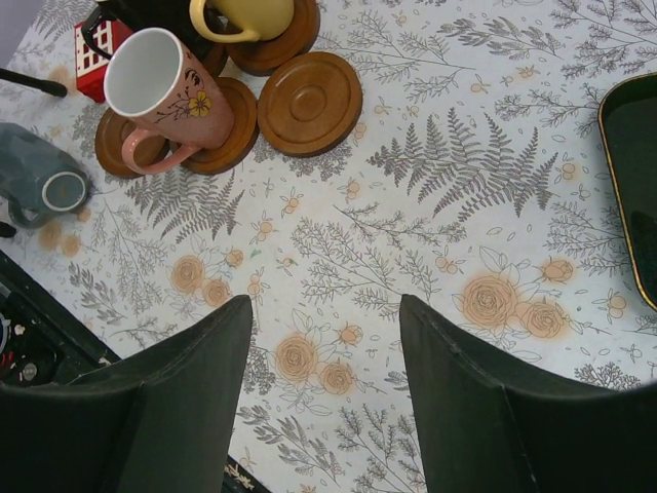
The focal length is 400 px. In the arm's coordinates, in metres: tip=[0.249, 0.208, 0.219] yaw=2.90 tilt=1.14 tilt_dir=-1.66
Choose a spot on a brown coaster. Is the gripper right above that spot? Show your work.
Brown coaster: at (311, 100)
Spot straight below the gripper: (406, 328)
Gap right in the image ≈ -0.081 m
Gap up in the image ≈ 0.224 m
Image right, in the arm's axes = (cos(yaw), sin(yaw)) = (cos(2.90), sin(2.90)) = (-0.971, 0.239)
Image up, in the arm's axes = (-sin(yaw), cos(yaw)) = (-0.239, -0.971)
Move = gap right × image right + gap up × image up = -0.081 × (-0.971, 0.239) + 0.224 × (-0.239, -0.971) = (0.025, -0.237) m
Goal = tip + move = (0.249, 0.208) + (0.025, -0.237) = (0.274, -0.029) m
Length of the move = √(0.025² + (-0.237)²) = 0.238 m
Lined up (within 0.02 m)? 0.238 ≥ 0.02, so no
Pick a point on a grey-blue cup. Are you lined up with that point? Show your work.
Grey-blue cup: at (44, 182)
Spot straight below the gripper: (406, 328)
Gap right in the image ≈ -0.363 m
Gap up in the image ≈ 0.155 m
Image right, in the arm's axes = (cos(yaw), sin(yaw)) = (cos(2.90), sin(2.90)) = (-0.971, 0.239)
Image up, in the arm's axes = (-sin(yaw), cos(yaw)) = (-0.239, -0.971)
Move = gap right × image right + gap up × image up = -0.363 × (-0.971, 0.239) + 0.155 × (-0.239, -0.971) = (0.315, -0.237) m
Goal = tip + move = (0.249, 0.208) + (0.315, -0.237) = (0.564, -0.029) m
Length of the move = √(0.315² + (-0.237)²) = 0.394 m
Lined up (within 0.02 m)? 0.394 ≥ 0.02, so no
